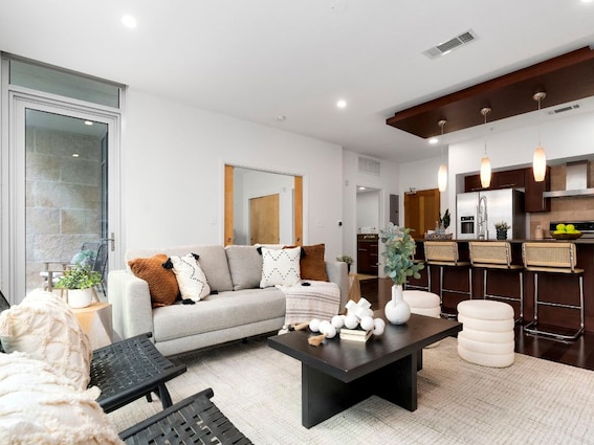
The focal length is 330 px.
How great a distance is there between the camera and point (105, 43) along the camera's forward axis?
3.06m

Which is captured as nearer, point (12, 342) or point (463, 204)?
point (12, 342)

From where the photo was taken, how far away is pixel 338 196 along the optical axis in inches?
254

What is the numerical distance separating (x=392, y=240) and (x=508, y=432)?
1206 millimetres

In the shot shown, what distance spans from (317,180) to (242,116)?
6.07ft

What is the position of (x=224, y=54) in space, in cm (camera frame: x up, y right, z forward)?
(166, -71, 324)

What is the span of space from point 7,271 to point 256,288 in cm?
251

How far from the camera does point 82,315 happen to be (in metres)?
2.32

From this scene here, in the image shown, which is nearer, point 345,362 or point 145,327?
point 345,362

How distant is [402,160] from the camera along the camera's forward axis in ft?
25.9

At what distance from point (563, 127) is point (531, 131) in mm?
425

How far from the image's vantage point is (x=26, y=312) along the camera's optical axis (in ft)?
4.15

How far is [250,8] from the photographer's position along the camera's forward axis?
2548 mm

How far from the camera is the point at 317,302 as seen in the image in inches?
128

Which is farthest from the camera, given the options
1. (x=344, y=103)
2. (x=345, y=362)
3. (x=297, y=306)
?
(x=344, y=103)

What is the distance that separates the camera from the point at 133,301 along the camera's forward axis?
2.42 meters

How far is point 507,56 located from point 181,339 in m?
3.96

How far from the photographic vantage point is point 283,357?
8.96 feet

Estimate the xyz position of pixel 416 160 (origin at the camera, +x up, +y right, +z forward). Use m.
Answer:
(1.51, 2.92, 7.84)

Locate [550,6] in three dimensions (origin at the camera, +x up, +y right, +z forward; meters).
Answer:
(1.66, 1.95, 2.44)

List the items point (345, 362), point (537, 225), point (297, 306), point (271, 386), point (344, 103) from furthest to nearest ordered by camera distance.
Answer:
point (537, 225) > point (344, 103) > point (297, 306) > point (271, 386) > point (345, 362)

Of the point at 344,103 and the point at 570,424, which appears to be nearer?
the point at 570,424

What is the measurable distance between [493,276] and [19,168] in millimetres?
5585
